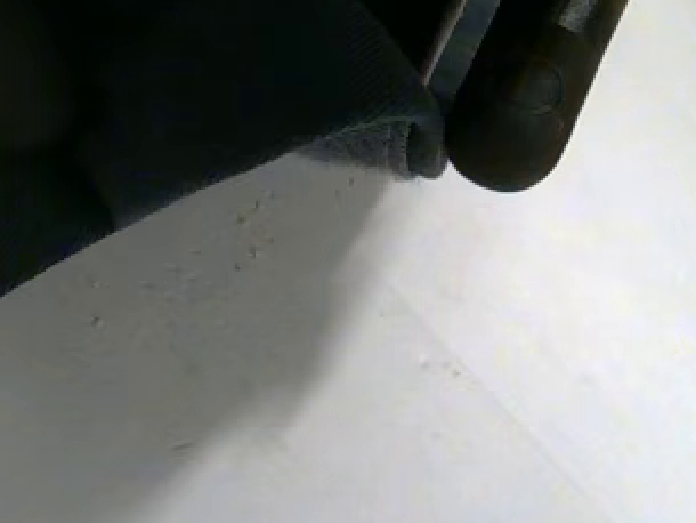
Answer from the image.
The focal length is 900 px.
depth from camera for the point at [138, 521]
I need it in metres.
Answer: 0.133
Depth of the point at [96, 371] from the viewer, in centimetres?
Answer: 14.1
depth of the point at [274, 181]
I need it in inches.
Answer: 7.6
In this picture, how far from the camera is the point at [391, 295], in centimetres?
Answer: 19.6
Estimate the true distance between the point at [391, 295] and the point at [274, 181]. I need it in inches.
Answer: 1.4
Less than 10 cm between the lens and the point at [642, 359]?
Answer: No.
